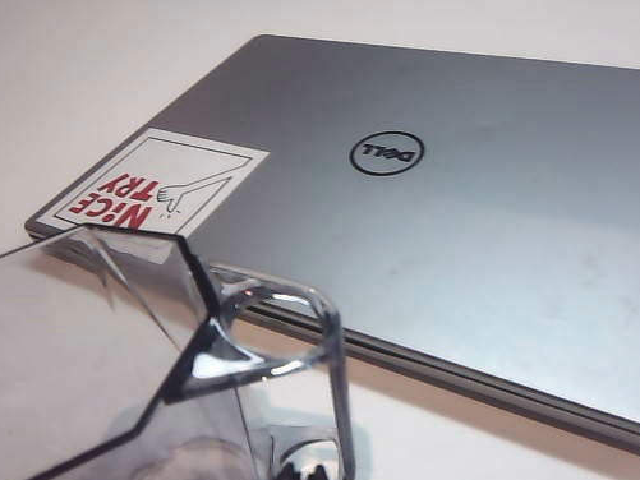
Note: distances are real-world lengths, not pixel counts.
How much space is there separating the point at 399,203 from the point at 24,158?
0.277 meters

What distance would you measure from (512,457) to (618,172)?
0.480 ft

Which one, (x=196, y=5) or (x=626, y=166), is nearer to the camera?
(x=626, y=166)

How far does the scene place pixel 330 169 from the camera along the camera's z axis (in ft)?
1.014

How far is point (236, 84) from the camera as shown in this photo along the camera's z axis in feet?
1.297

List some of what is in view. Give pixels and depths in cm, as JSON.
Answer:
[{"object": "closed silver laptop", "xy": [493, 188], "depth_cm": 27.4}]

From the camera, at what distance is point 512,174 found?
0.279 m

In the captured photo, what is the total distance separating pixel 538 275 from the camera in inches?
9.08

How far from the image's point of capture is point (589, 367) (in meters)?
0.196

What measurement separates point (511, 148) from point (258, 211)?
13.2cm

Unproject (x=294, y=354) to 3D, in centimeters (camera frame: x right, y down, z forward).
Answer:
(-1.0, 4.6, 23.2)

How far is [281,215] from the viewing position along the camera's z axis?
0.289 m

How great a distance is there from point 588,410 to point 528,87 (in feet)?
0.680

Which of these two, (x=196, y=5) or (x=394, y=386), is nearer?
(x=394, y=386)

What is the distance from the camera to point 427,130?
1.043 feet

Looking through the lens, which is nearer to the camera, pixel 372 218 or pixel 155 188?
pixel 372 218

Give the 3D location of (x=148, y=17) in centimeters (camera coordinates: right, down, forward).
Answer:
(-16.1, -21.0, 57.3)

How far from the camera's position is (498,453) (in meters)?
0.200
